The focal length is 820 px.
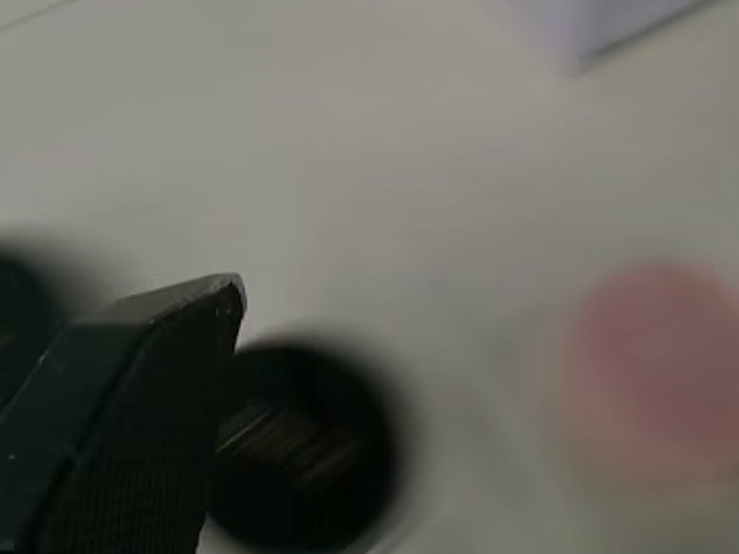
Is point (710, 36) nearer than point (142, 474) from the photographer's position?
No

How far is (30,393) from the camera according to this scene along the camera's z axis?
69mm

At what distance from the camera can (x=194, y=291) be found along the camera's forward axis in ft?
0.30

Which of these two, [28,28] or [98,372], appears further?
[28,28]

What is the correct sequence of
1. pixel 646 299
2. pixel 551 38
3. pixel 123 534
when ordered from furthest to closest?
pixel 551 38, pixel 646 299, pixel 123 534

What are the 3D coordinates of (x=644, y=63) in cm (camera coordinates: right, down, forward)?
(8.9, -6.9, 25.4)

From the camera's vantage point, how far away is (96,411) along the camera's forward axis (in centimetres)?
6.6

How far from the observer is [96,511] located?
6.5cm

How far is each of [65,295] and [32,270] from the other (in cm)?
1.1

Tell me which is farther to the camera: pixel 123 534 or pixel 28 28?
pixel 28 28

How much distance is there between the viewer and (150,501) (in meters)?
0.07

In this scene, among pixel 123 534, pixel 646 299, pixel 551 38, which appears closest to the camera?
pixel 123 534

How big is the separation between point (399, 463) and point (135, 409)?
12.2 centimetres

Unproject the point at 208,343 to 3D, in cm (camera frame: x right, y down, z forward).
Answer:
(-1.7, 0.7, 9.0)

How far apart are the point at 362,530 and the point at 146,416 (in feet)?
0.37

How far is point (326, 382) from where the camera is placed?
193mm

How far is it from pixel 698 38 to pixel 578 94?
0.156ft

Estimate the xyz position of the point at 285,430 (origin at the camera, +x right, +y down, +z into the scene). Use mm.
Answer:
(-18, 33, 185)

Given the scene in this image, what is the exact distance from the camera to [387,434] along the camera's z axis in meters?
0.19

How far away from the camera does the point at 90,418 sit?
66 millimetres

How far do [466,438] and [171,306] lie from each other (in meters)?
0.12

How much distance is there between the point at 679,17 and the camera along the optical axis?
26.3 centimetres
